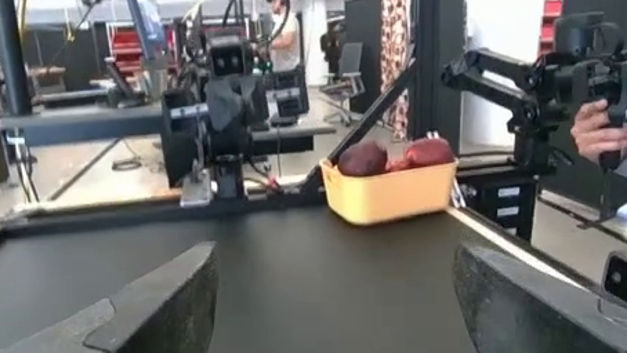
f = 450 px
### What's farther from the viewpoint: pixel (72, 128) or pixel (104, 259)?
pixel (72, 128)

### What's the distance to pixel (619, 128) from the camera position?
about 0.553 m

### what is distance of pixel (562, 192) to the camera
about 3.193 m

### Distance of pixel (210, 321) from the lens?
about 0.097 m

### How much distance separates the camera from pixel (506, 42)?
about 4.031 m

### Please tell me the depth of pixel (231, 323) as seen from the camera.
about 0.453 m

